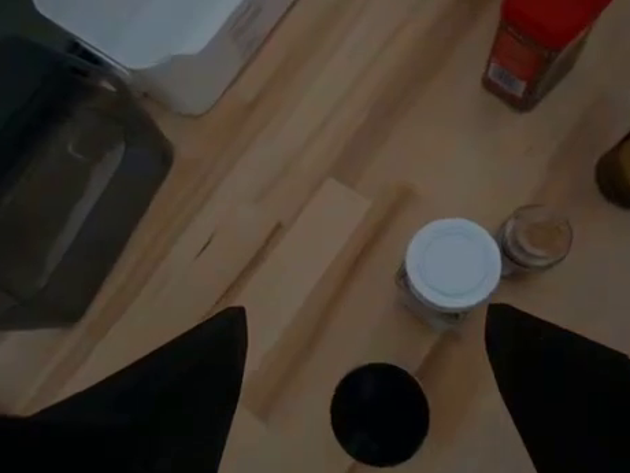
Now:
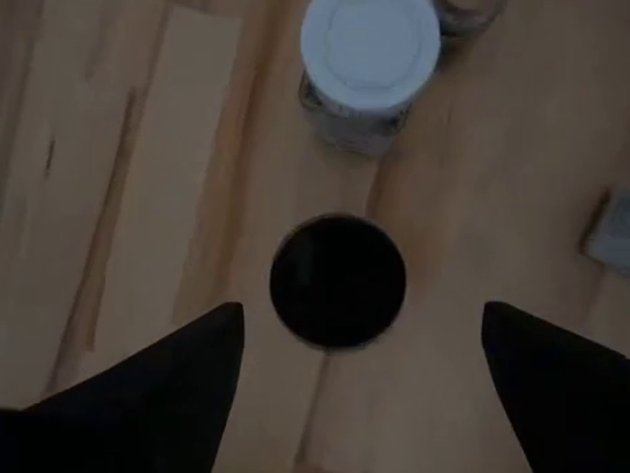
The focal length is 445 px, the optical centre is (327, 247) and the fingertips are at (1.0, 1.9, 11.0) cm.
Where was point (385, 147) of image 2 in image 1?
[446, 328]
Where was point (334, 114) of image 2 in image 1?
[414, 296]
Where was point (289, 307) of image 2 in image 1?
[341, 420]
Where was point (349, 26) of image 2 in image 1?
[442, 250]
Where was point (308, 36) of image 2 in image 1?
[413, 249]
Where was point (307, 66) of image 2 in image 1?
[406, 263]
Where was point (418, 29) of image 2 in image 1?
[486, 267]
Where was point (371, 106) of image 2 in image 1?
[440, 302]
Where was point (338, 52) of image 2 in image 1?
[429, 263]
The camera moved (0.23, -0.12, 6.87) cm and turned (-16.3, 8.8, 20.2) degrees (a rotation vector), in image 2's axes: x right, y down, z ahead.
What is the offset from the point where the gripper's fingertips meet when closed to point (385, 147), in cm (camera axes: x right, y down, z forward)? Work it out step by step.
Match in image 1: (446, 328)
Lens distortion: small
Without the rotation = (446, 328) rotated by (16.3, -8.8, -20.2) degrees = (374, 169)
Shift in y = 169 - 147 = 22 px
Pixels from centre = 169 - 247 = -78 px
Depth = (focal length * move down - pixels from centre * move ahead) / shift = (445 * (-0.12) - (-78) * 6.87) / 22 = (-53.4 - (-535.86)) / 22 = 482.46 / 22 = 21.9 cm
Right of the camera = (x - centre x) * depth / focal length = (385 - 327) * 21.9 / 445 = 2.9 cm
Down from the camera = (y - centre y) * depth / focal length = (147 - 247) * 21.9 / 445 = -4.9 cm
From the fingertips = (right, down, depth) - fingertips = (2.9, -4.9, 21.9) - (1.0, 1.9, 11.0) = (1.9, -6.8, 10.9) cm
If I closed now, would that point be between the fingertips? no
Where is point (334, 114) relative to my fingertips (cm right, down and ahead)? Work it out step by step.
Match in image 1: (414, 296)
Lens distortion: small
Without the rotation = (414, 296) rotated by (16.3, -8.8, -20.2) degrees = (336, 150)
Shift in y = 150 - 114 = 36 px
Pixels from centre = 150 - 247 = -97 px
Depth = (focal length * move down - pixels from centre * move ahead) / shift = (445 * (-0.12) - (-97) * 6.87) / 36 = (-53.4 - (-666.39)) / 36 = 612.99 / 36 = 17.0 cm
Right of the camera = (x - centre x) * depth / focal length = (334 - 327) * 17.0 / 445 = 0.3 cm
Down from the camera = (y - centre y) * depth / focal length = (114 - 247) * 17.0 / 445 = -5.1 cm
From the fingertips = (right, down, depth) - fingertips = (0.3, -5.1, 17.0) - (1.0, 1.9, 11.0) = (-0.7, -7.0, 6.0) cm
If I closed now, would that point be between the fingertips? no
